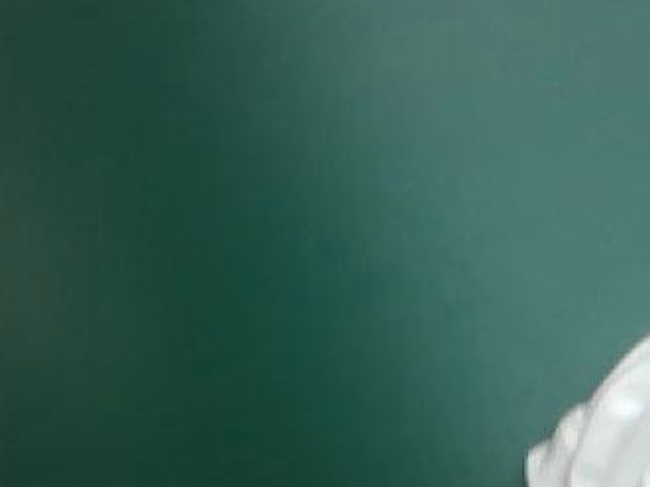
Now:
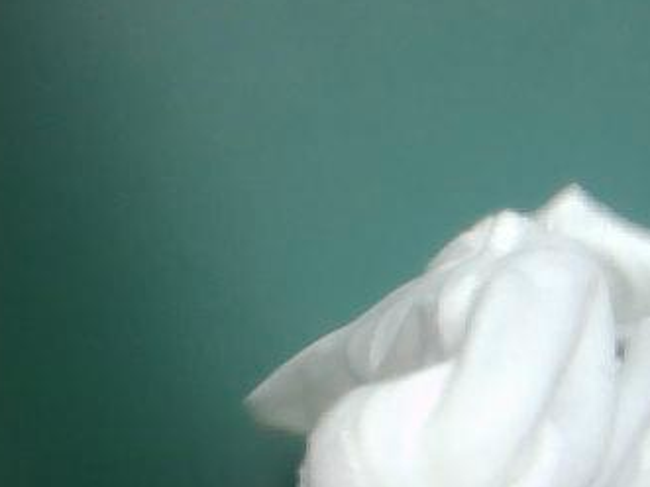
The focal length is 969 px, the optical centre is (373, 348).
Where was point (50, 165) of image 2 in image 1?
[227, 77]
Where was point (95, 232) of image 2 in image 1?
[275, 152]
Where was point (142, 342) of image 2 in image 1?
[325, 275]
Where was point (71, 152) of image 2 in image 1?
[249, 60]
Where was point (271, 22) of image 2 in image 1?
out of view
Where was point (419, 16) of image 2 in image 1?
out of view
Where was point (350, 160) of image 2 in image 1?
[558, 62]
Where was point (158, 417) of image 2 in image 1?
[342, 358]
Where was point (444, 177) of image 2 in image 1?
out of view
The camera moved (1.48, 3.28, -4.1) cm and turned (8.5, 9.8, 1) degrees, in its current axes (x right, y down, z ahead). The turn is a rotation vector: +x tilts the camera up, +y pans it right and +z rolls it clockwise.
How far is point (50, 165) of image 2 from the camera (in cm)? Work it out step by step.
Match in image 1: (227, 77)
Lens distortion: small
Without the rotation = (227, 77) rotated by (-8.5, -9.8, -1) degrees = (55, 223)
Shift in y = 223 - 165 = 58 px
Pixels from centre = 223 - 348 = -125 px
Depth = (focal length · move down - pixels from centre · move ahead) / shift = (969 · 3.28 - (-125) · (-4.1)) / 58 = (3178.32 - 512.5) / 58 = 2665.82 / 58 = 46.0 cm
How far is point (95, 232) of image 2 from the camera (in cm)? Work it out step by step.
Match in image 1: (275, 152)
Lens distortion: small
Without the rotation = (275, 152) rotated by (-8.5, -9.8, -1) degrees = (104, 298)
Shift in y = 298 - 232 = 66 px
Pixels from centre = 298 - 348 = -50 px
Depth = (focal length · move down - pixels from centre · move ahead) / shift = (969 · 3.28 - (-50) · (-4.1)) / 66 = (3178.32 - 205) / 66 = 2973.32 / 66 = 45.1 cm
